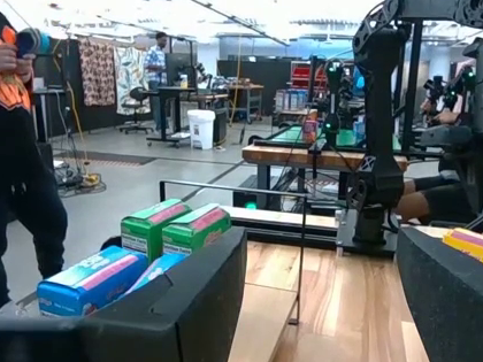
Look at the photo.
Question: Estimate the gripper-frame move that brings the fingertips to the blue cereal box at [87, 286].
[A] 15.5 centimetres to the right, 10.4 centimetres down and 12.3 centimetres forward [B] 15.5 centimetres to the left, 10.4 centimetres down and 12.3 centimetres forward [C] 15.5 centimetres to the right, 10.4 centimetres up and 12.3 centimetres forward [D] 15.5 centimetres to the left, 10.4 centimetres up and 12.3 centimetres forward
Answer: B

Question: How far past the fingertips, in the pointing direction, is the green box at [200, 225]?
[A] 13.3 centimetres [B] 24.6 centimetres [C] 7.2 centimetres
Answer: B

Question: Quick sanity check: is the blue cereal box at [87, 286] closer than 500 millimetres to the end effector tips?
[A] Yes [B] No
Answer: A

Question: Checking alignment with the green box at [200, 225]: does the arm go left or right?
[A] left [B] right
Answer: A

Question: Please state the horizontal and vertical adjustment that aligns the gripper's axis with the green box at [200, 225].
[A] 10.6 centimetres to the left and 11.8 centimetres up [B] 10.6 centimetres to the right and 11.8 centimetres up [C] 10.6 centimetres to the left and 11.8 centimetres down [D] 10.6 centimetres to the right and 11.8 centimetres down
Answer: C

